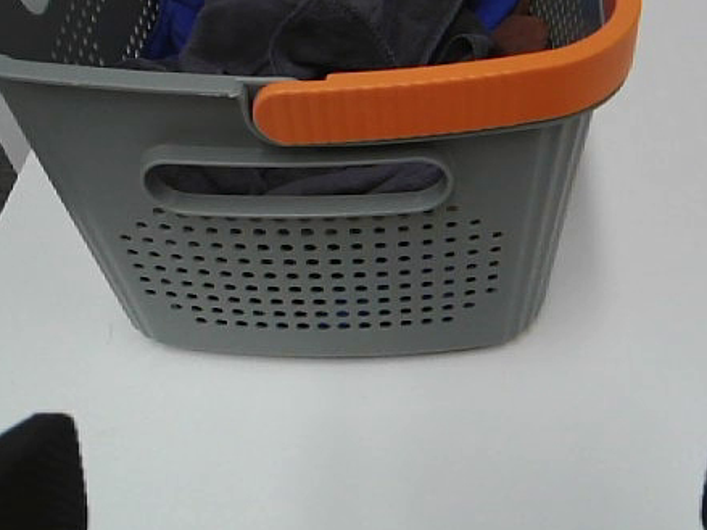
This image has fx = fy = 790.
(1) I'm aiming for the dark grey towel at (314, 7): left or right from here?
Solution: left
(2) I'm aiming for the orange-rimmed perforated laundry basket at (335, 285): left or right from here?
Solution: left
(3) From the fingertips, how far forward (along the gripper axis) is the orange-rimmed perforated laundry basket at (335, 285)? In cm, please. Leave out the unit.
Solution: 23.5
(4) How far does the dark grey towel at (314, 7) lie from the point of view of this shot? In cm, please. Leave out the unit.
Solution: 43.4
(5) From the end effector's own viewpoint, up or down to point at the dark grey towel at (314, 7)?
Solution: up
